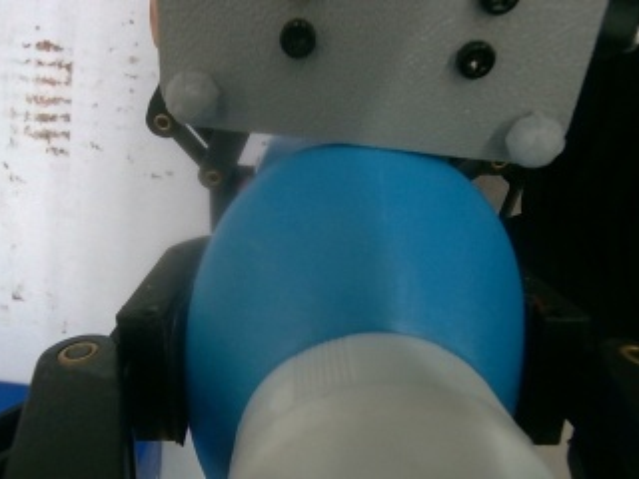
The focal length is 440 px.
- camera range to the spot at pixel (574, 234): 0.44 meters
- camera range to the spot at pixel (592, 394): 0.07 meters
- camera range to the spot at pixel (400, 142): 0.08 meters
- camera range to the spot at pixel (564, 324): 0.08 meters
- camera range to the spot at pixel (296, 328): 0.06 meters
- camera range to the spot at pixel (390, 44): 0.07 meters
